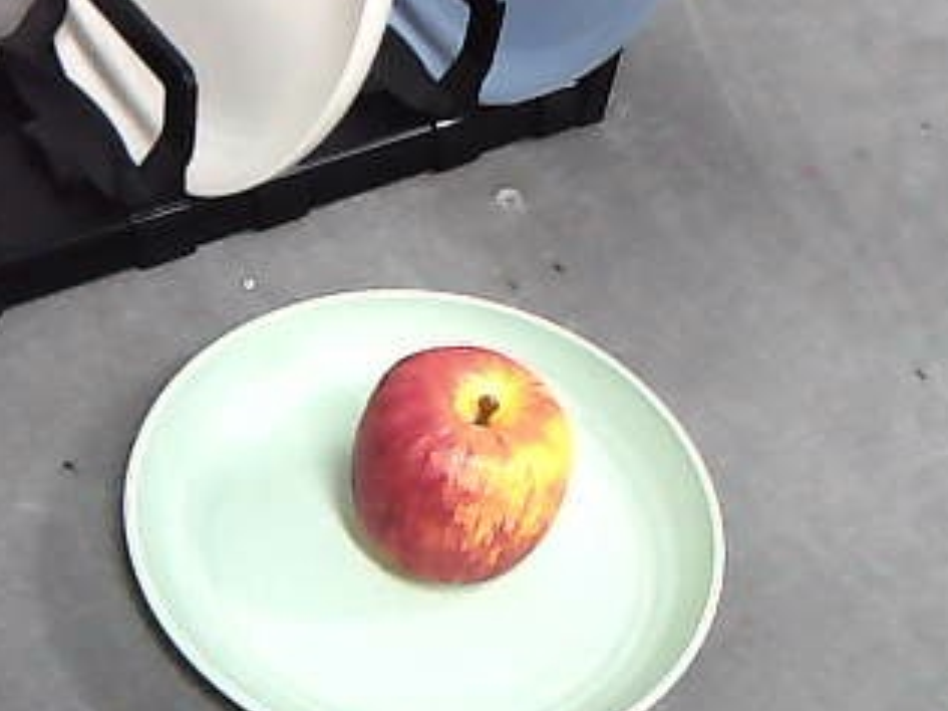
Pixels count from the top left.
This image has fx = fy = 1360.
> will need to grip the apple, how wide is it
Just about 73 mm.
> Let me know the depth of the apple.
About 423 mm from the camera.
